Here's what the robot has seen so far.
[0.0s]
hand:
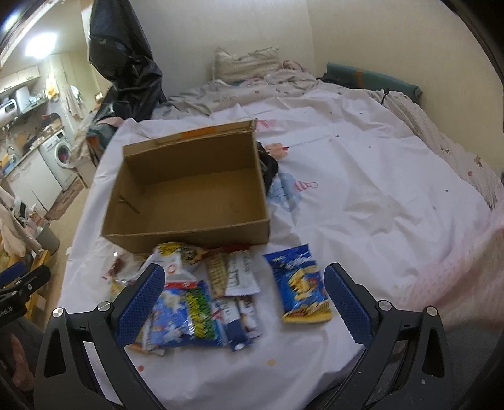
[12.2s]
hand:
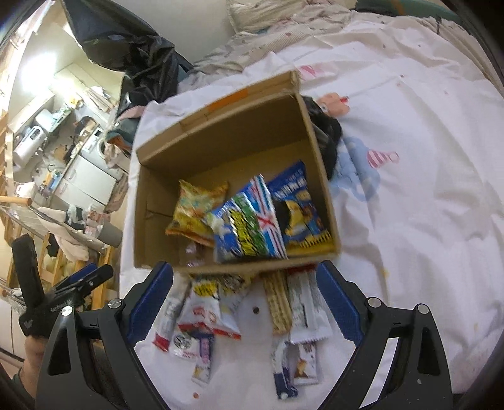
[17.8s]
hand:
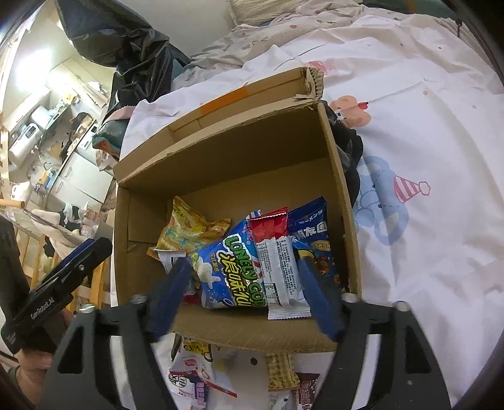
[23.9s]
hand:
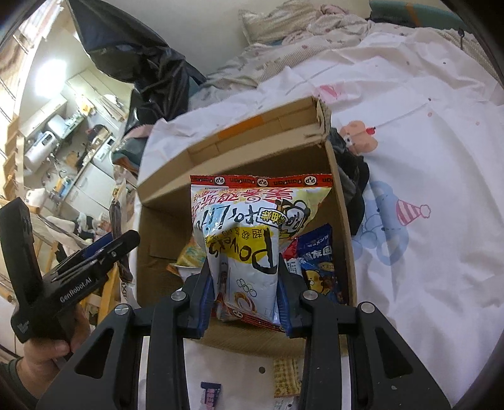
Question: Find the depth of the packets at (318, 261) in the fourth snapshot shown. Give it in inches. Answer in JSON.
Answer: {"result_in": 7.2}

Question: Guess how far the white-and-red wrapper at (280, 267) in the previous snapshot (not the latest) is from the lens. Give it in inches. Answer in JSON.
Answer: {"result_in": 6.4}

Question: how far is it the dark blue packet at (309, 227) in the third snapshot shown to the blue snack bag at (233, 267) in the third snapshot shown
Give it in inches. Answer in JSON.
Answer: {"result_in": 3.3}

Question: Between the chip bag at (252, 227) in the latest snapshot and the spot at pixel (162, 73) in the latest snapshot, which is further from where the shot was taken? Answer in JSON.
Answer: {"result": "spot at pixel (162, 73) in the latest snapshot"}

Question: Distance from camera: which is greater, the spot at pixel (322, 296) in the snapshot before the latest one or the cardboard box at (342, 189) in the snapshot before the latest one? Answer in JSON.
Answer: {"result": "cardboard box at (342, 189) in the snapshot before the latest one"}

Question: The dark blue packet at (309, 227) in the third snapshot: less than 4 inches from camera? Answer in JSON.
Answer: {"result": false}

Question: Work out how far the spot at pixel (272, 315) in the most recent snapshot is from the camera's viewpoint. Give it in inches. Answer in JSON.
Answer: {"result_in": 3.4}

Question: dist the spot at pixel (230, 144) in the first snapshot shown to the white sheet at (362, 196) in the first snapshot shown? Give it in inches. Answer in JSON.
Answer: {"result_in": 10.8}

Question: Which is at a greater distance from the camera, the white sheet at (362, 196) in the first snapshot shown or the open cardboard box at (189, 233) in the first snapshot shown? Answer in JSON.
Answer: {"result": "white sheet"}

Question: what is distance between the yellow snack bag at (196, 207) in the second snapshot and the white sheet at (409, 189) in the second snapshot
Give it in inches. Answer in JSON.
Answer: {"result_in": 12.2}

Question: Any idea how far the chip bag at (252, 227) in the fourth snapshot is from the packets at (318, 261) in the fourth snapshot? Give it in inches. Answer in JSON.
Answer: {"result_in": 4.9}

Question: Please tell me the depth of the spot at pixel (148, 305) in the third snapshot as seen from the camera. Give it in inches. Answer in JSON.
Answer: {"result_in": 2.8}

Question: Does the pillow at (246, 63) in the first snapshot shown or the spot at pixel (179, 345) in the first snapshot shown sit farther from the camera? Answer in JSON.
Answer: {"result": "pillow at (246, 63) in the first snapshot shown"}

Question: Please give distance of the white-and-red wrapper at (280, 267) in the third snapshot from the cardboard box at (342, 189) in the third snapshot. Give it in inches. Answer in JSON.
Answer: {"result_in": 3.4}

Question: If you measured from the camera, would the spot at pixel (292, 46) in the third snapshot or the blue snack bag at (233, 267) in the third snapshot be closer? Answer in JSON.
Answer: {"result": "blue snack bag at (233, 267) in the third snapshot"}

